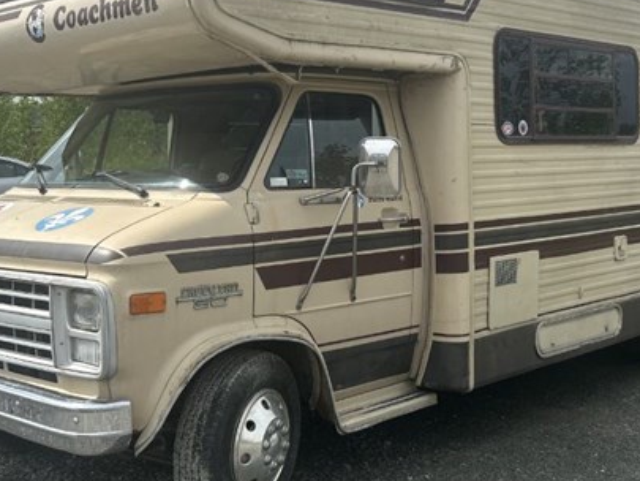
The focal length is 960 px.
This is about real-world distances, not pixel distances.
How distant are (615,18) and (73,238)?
4.22 metres

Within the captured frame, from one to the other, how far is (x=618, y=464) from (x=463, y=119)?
220 cm

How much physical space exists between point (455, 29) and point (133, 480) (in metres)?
3.10

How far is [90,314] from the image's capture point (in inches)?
166

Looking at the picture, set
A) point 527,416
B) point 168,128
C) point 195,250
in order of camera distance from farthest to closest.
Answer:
point 527,416 > point 168,128 > point 195,250

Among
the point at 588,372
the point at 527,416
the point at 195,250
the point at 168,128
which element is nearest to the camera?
the point at 195,250

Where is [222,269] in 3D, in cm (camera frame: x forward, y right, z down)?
(453, -45, 13)

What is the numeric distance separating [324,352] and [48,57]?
2.21 m

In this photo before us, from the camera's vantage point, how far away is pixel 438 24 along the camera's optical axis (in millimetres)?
5343

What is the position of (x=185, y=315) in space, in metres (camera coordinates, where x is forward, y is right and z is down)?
(4.41, -0.60, 0.33)

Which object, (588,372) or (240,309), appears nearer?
(240,309)

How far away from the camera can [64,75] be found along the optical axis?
18.2 ft

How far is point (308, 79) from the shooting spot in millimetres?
5023

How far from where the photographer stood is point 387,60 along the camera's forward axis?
5.06m

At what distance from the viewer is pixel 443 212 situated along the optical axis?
548 centimetres

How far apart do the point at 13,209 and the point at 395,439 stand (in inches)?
106

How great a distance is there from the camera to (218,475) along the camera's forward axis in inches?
178

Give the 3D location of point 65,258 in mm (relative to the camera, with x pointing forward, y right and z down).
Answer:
(4311, -1116, 76)

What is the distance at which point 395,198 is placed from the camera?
535cm

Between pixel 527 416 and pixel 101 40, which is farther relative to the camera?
pixel 527 416

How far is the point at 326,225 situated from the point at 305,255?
0.21m

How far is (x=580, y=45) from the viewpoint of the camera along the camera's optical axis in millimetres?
6356

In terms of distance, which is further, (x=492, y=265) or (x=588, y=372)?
(x=588, y=372)
